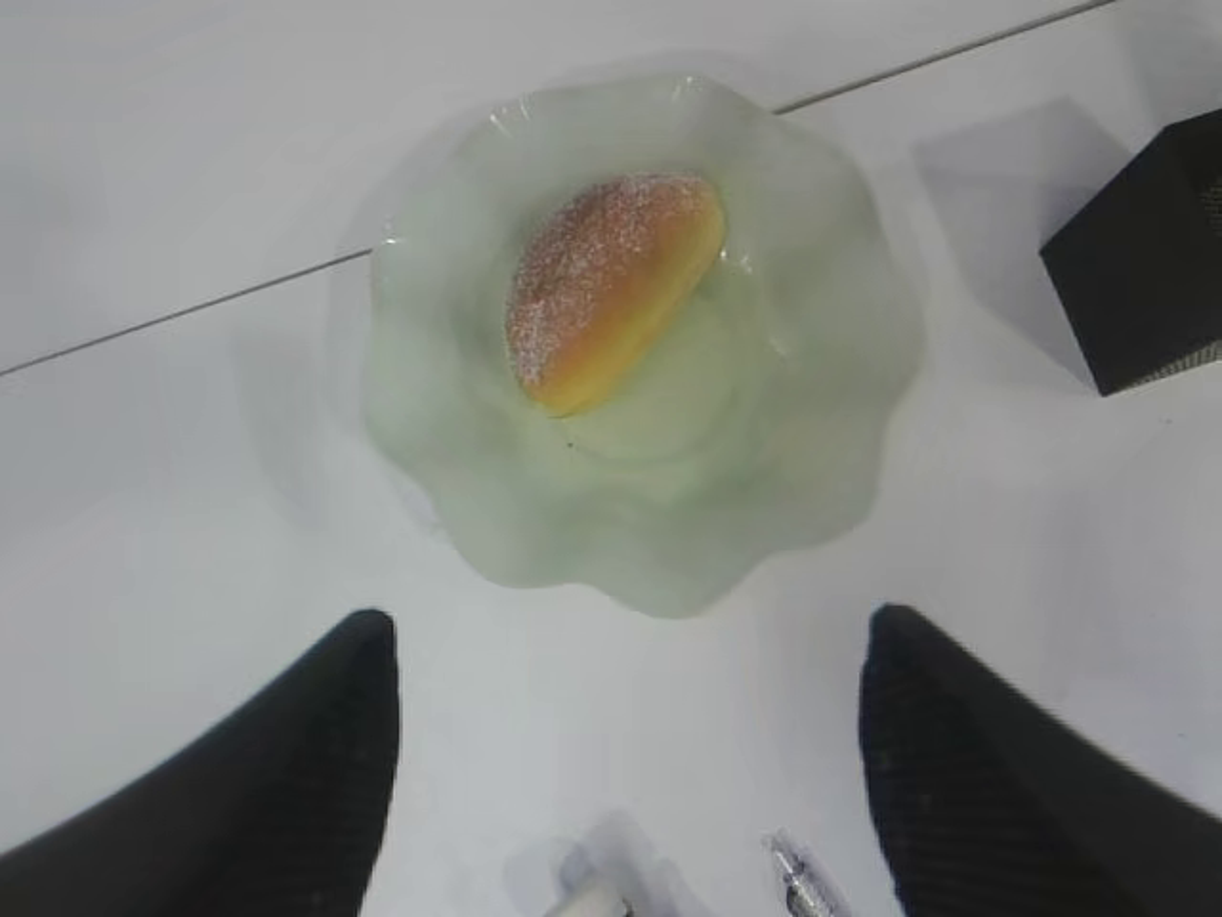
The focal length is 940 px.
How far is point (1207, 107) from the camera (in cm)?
43.0
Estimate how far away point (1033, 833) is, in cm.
7.6
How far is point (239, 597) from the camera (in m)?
0.410
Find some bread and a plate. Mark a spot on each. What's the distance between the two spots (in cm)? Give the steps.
Bread: pixel (611, 287), depth ≈ 36.1 cm
Plate: pixel (461, 518), depth ≈ 36.1 cm
Gap across the image ≈ 10.6 cm
Depth gap = 36.1 - 36.1 = 0.0 cm
Distance = √(gap across the image² + depth gap²) = √(10.6² + 0.0²) = 10.6 cm
